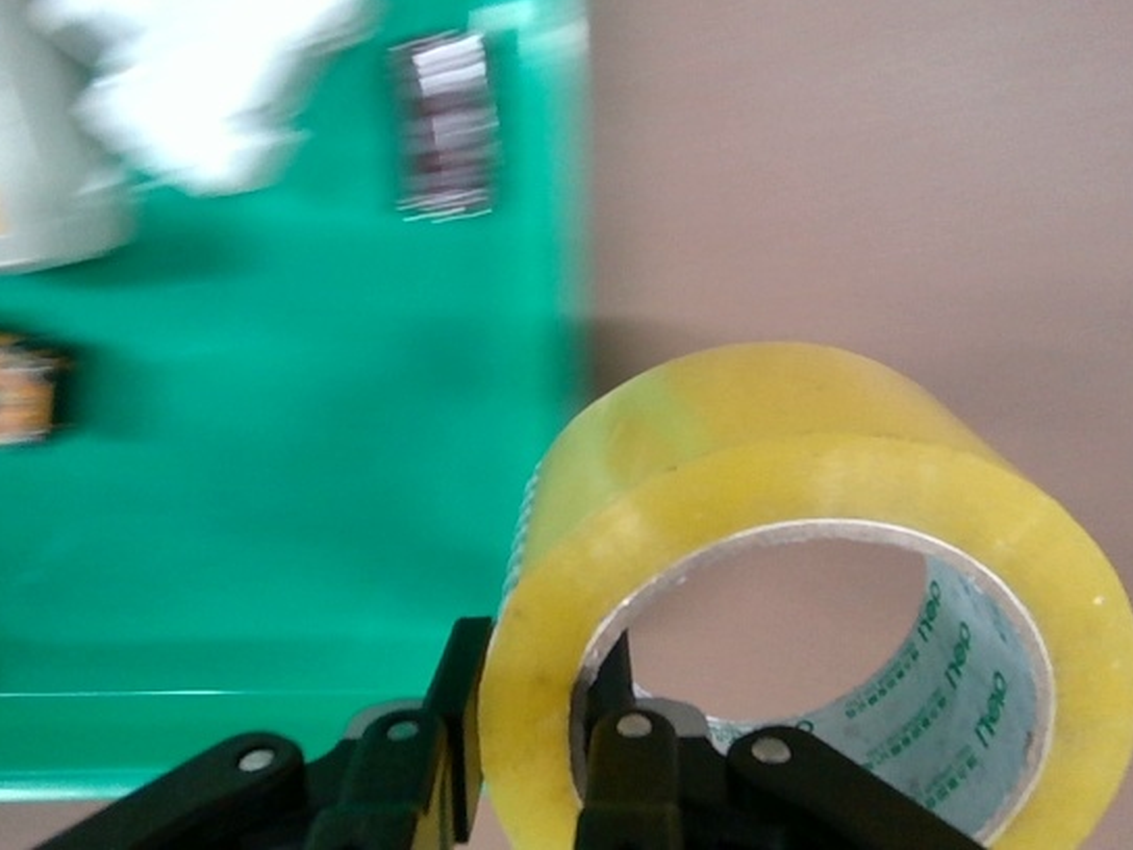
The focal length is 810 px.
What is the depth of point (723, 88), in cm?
25.3
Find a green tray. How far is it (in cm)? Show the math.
Position in the image: (328, 386)
Endpoints: (1, 323), (573, 323)
Size in pixels = 573 − 1 = 572 px
Physical size ≈ 19.4 cm
Depth = focal length × physical size ÷ size in pixels = 810 × 19.4 ÷ 572 = 27.5 cm
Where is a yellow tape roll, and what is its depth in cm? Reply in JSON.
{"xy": [998, 715], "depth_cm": 13.8}
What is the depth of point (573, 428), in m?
0.154
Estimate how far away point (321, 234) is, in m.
0.264
